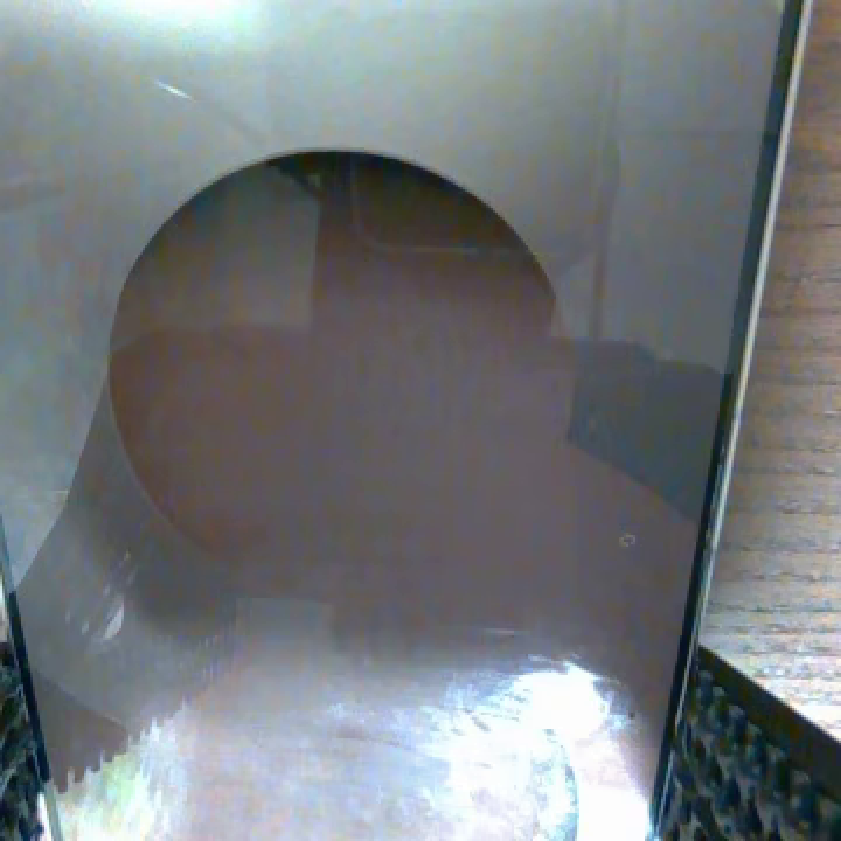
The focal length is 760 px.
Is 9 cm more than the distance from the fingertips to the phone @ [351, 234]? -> yes
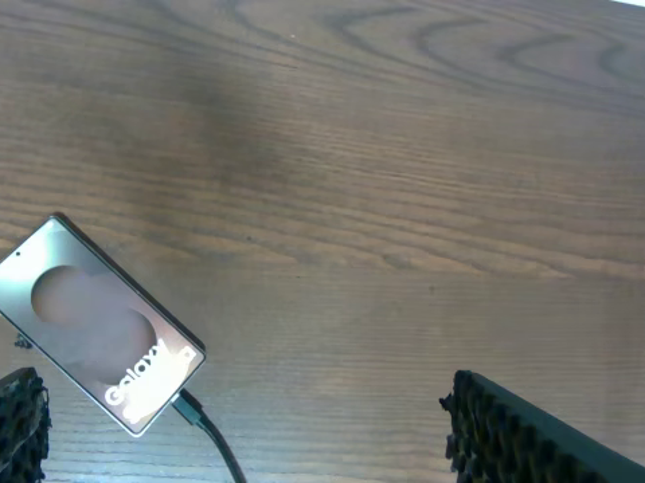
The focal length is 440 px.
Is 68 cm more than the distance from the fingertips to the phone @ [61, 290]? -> yes
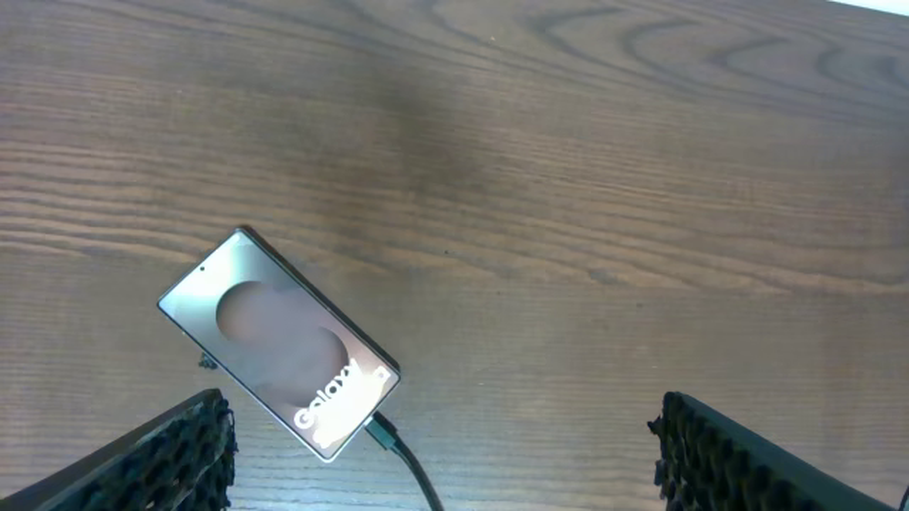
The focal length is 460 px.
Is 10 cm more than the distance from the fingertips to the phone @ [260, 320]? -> no
